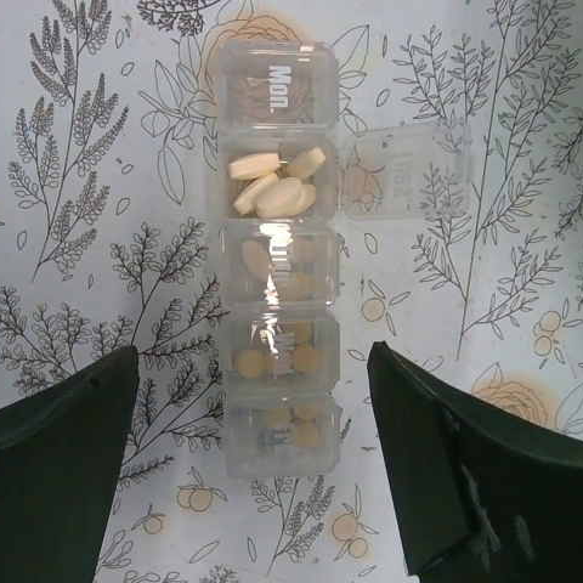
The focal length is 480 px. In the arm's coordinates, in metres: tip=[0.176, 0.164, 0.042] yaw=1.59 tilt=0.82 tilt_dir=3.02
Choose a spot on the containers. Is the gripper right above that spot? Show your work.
Containers: pixel (276, 255)
Spot straight below the gripper: (249, 352)
Offset right in the image ≈ 0.011 m
Offset up in the image ≈ 0.032 m
Image right, in the arm's axes = (cos(yaw), sin(yaw)) = (cos(1.59), sin(1.59)) = (-0.019, 1.000)
Image up, in the arm's axes = (-sin(yaw), cos(yaw)) = (-1.000, -0.019)
Move = offset right * image right + offset up * image up = 0.011 * (-0.019, 1.000) + 0.032 * (-1.000, -0.019) = (-0.032, 0.010) m
Goal = tip + move = (0.176, 0.164) + (-0.032, 0.010) = (0.144, 0.174) m
Length of the move = sqrt((-0.032)^2 + 0.010^2) = 0.034 m
Lined up (within 0.02 m)? 0.034 >= 0.02, so no
